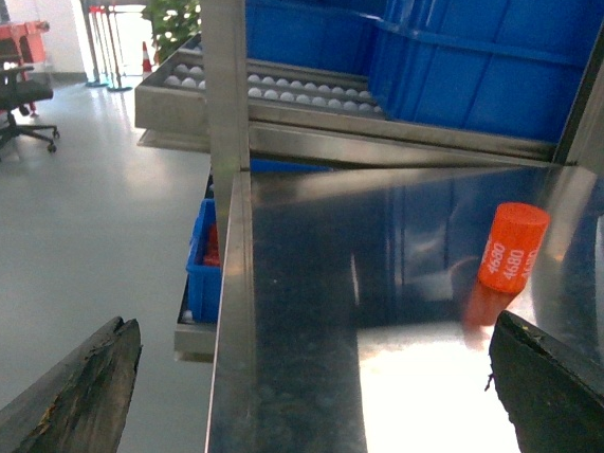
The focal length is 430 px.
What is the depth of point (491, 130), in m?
0.82
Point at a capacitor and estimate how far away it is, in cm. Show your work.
Pixel: (511, 248)
Endpoints: (497, 292), (527, 203)
Apparent size = sqrt((527 - 497)**2 + (292 - 203)**2) = 94 px
Real size ~ 9.5 cm
Depth = focal length * real size / apparent size = 430 * 9.5 / 94 = 43.5 cm
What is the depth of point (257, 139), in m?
0.72
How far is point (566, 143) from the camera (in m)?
0.75
